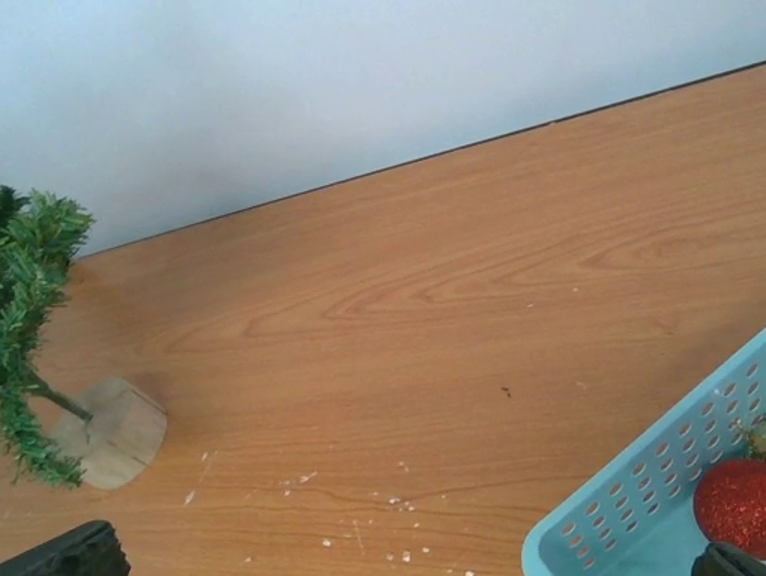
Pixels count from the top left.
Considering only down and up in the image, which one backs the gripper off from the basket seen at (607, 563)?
up

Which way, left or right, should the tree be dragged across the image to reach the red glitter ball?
right

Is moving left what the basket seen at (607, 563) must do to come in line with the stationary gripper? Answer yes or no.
Yes

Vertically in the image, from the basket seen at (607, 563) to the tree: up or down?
up

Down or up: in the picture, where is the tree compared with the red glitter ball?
up

